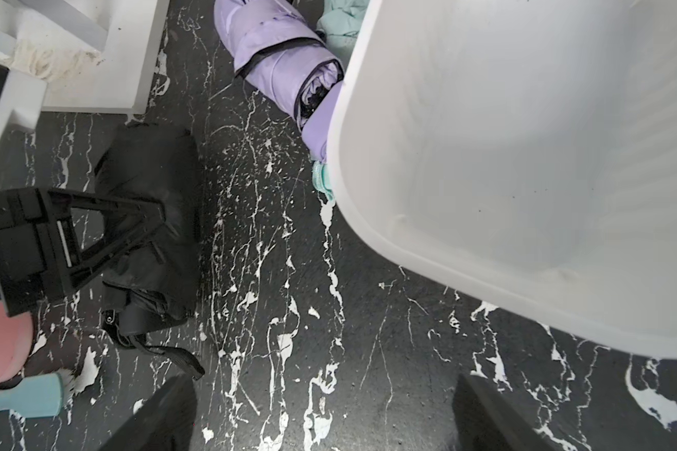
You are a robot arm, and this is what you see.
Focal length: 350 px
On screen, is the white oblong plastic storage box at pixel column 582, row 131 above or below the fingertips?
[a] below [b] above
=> [b]
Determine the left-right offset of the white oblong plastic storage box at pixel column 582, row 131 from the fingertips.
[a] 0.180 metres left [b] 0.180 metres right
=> [b]
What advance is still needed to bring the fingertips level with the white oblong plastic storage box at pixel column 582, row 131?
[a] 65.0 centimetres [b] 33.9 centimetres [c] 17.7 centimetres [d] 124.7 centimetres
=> [c]
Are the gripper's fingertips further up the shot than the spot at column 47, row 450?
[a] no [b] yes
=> [b]
